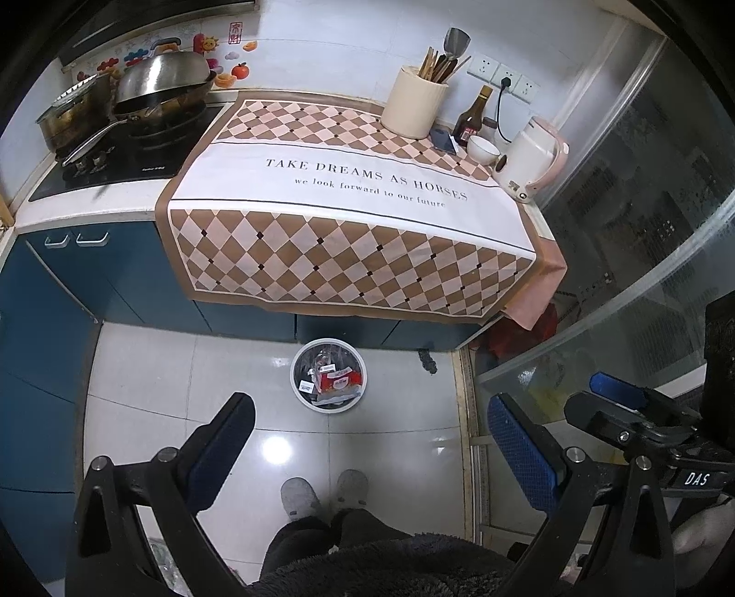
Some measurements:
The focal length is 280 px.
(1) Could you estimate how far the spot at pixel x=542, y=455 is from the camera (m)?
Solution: ~0.070 m
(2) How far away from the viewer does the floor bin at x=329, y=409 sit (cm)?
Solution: ~83.8 cm
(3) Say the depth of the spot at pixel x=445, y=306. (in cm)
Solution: ~75.9 cm
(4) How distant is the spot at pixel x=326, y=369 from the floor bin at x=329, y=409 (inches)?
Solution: ~7.6 in
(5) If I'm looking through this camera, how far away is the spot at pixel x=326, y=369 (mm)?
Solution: ~1004 mm
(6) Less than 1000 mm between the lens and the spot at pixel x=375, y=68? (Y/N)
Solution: Y
